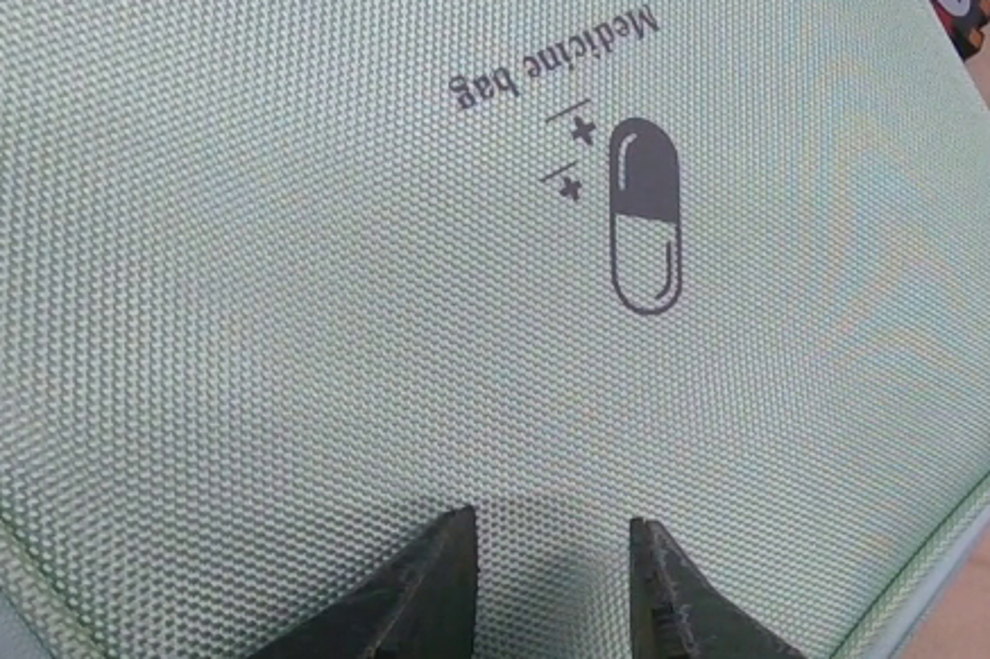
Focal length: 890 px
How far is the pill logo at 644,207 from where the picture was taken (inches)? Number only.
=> 6.7
